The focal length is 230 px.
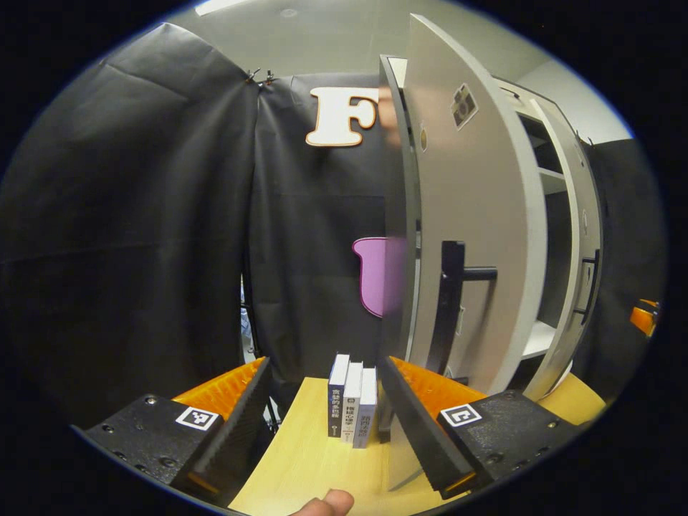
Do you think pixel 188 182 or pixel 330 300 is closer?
pixel 188 182

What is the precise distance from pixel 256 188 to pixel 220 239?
23.2 cm

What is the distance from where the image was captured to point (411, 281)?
0.329 meters

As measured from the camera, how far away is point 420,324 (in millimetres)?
321

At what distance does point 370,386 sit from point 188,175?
671 mm

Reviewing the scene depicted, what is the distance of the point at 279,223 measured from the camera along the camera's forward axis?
2.216ft

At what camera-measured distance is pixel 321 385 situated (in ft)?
2.297

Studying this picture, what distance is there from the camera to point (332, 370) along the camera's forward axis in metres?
0.478

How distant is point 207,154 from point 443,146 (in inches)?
20.42

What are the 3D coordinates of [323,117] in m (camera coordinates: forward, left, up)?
(0.634, 0.057, 0.535)

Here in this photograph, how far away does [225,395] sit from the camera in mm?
83

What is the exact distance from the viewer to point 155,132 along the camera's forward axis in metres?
0.273

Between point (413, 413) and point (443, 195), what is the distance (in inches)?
9.63

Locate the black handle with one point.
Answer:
(451,301)

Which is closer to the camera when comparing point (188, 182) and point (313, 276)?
point (188, 182)

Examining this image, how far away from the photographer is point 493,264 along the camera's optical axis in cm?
14.7

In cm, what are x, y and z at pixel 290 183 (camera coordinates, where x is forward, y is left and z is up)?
(67.3, 16.4, 26.7)

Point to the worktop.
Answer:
(312,465)

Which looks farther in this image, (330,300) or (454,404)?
(330,300)
